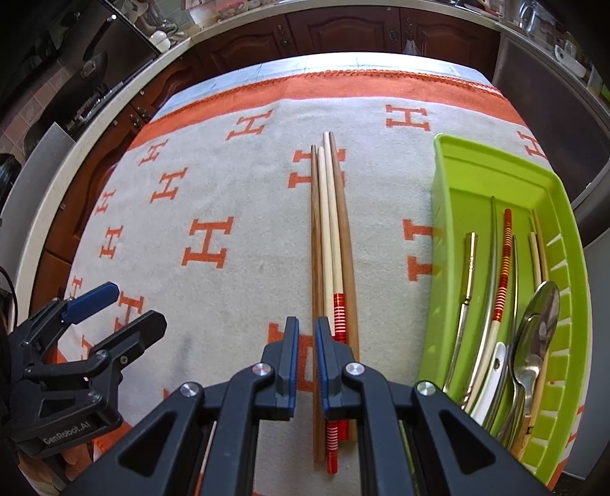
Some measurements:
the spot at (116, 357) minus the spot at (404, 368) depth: -1.4 inches
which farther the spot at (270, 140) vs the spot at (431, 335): the spot at (270, 140)
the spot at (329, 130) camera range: 7.8 inches
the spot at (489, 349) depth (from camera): 3.8 inches
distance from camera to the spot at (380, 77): 8.9 inches
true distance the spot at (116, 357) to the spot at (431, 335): 6.5 inches
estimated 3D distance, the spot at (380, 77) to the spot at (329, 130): 5.7 inches
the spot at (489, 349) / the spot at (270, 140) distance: 9.8 inches
